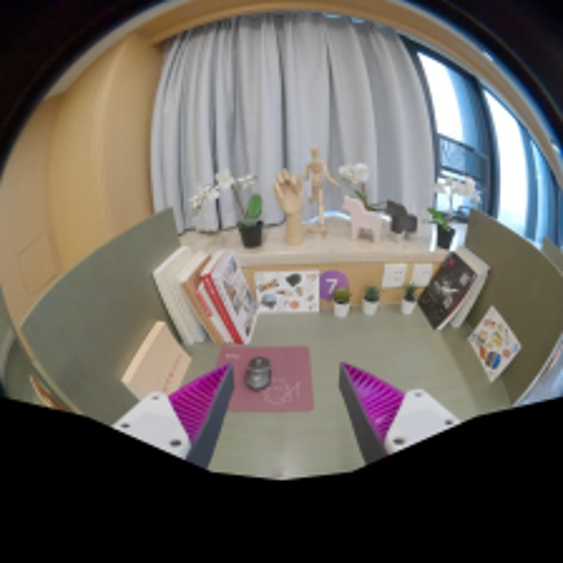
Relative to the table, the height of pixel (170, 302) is 7 in.
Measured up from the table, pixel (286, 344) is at 0 in.
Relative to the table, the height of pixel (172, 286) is 8 in.
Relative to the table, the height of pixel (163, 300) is 7 in.
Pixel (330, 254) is 8 in above the table.
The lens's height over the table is 19 in.
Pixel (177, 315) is 5 in above the table.
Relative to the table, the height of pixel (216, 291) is 8 in.
